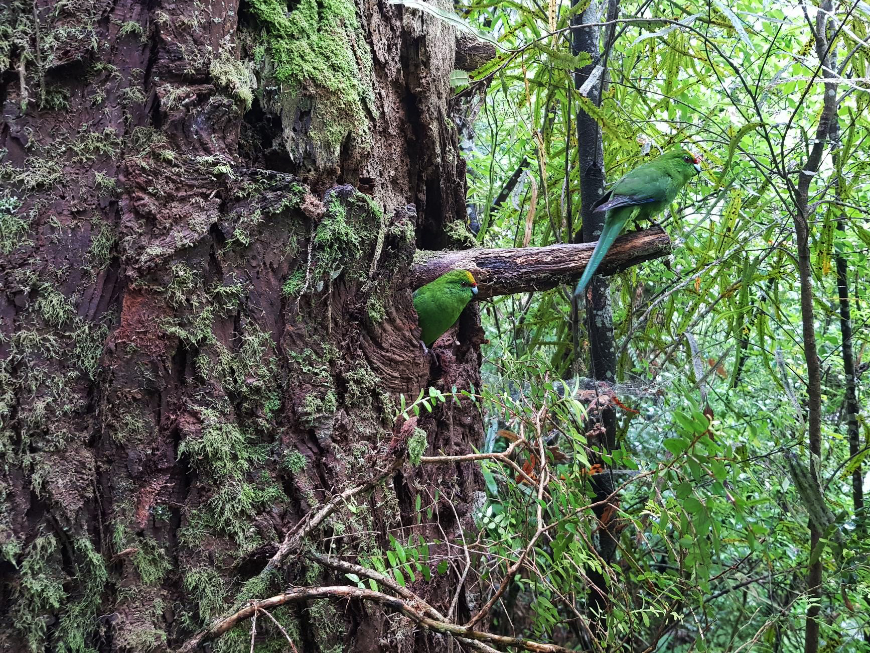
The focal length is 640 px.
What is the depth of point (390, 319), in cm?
67.5
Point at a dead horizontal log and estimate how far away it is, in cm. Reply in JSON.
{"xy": [539, 263], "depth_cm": 78.3}
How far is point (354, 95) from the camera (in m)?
0.653
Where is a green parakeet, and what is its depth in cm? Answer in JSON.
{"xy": [638, 199], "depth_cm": 93.0}
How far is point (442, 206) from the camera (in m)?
0.838
